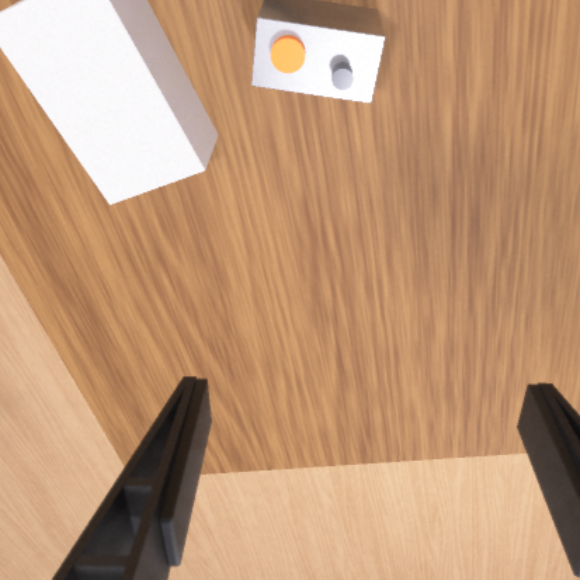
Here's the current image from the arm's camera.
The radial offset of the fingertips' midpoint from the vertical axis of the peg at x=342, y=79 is 2.6 cm.
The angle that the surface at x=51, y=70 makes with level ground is 0°.
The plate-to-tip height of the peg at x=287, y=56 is 0.7 cm.
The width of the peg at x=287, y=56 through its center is 2.1 cm.
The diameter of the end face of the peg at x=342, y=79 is 1.3 cm.
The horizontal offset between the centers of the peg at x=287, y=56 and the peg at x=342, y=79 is 3.5 cm.
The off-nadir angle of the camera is 40°.
